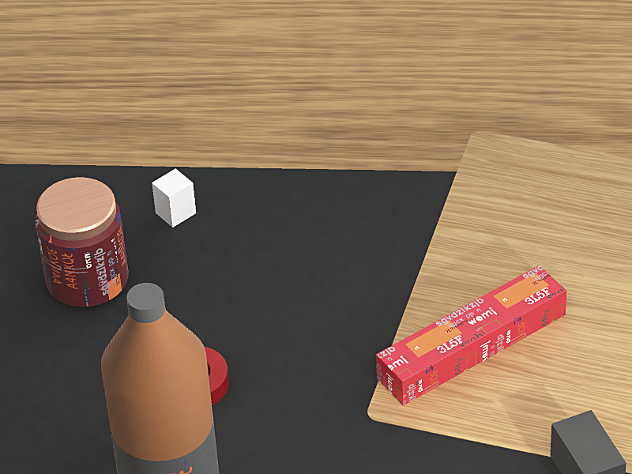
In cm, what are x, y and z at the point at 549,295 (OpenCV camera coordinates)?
(22.4, 5.6, 227.2)

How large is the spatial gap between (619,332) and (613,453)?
0.632 feet

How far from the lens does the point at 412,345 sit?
2234 mm

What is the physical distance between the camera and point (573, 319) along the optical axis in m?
2.298

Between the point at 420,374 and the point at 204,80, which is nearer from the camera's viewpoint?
the point at 420,374

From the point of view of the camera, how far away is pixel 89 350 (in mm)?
2296

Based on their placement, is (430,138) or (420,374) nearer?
(420,374)

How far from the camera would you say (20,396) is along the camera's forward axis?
2257 millimetres

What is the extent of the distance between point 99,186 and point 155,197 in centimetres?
11.6

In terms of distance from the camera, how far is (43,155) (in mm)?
3689

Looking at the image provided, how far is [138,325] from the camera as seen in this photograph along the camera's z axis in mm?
1920

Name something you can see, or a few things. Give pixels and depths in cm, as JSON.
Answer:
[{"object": "block", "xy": [174, 197], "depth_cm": 238.5}, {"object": "jar", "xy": [81, 242], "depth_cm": 227.0}]

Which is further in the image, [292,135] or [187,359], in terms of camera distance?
[292,135]

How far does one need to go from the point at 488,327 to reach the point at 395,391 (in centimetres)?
10.8

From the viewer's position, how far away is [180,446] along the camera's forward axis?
6.525ft

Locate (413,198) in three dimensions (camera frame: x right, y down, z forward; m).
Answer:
(0.100, -0.039, 2.425)

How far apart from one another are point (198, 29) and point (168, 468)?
6.425 ft

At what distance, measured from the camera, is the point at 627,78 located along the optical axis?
376.0cm
